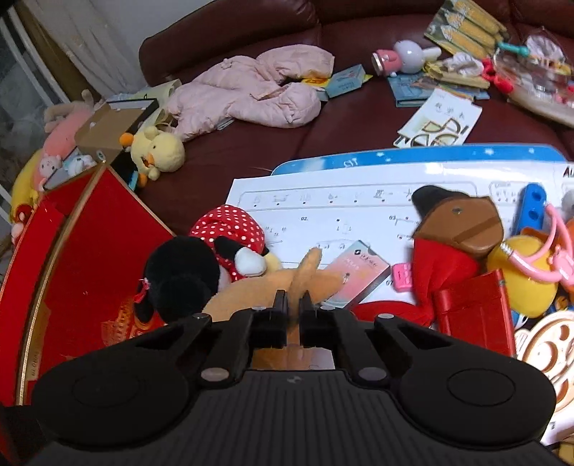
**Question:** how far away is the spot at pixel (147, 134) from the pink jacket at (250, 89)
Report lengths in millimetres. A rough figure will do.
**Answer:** 347

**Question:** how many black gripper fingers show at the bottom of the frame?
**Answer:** two

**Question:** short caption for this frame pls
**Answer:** Gripper over plush toys beside a sofa

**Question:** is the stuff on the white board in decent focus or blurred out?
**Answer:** decent focus

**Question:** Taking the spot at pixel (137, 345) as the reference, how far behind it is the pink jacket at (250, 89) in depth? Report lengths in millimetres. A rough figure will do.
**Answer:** 694

